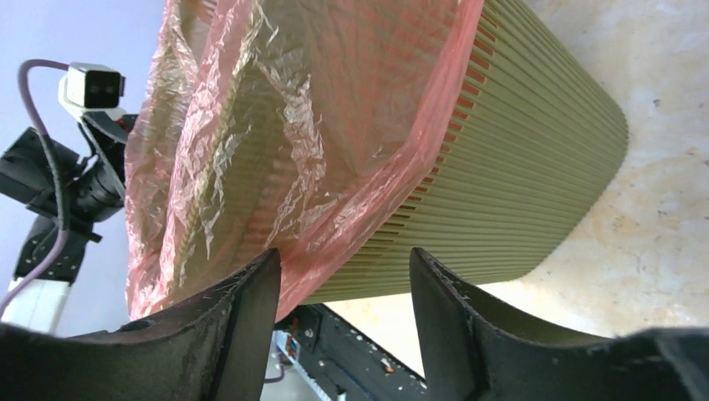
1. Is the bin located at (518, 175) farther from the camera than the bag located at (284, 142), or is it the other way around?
The bin.
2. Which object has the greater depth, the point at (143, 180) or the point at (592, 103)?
The point at (143, 180).
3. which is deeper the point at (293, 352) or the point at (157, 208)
The point at (293, 352).
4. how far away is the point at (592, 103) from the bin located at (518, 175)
7.3 cm.
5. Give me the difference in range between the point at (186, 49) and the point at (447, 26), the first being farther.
15.1 cm.
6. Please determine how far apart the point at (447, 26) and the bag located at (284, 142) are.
6.9 cm.
